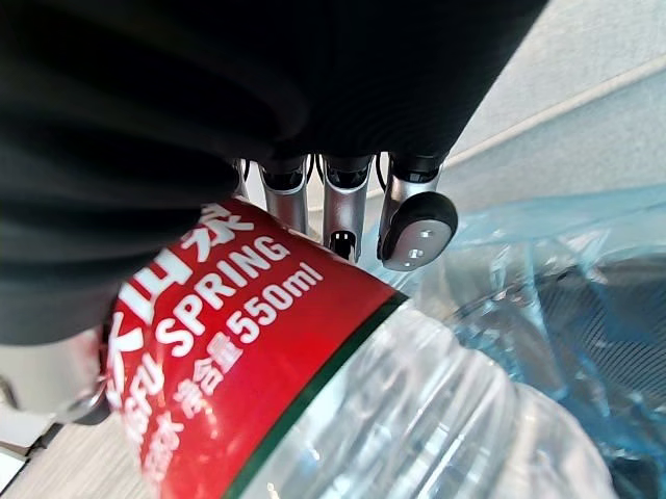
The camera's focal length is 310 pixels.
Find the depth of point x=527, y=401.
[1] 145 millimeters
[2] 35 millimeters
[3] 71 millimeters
3
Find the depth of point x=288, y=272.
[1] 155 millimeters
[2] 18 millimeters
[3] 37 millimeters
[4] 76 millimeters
4
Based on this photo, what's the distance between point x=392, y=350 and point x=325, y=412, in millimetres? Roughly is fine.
19 millimeters
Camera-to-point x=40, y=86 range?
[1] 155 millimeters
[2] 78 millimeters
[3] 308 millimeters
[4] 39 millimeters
4
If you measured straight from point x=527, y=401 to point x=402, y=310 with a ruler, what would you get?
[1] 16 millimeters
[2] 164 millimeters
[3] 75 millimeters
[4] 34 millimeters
4
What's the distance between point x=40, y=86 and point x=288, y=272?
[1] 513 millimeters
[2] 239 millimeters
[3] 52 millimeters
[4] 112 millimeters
3
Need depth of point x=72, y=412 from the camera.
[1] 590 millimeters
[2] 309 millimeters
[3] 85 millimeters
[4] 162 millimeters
3
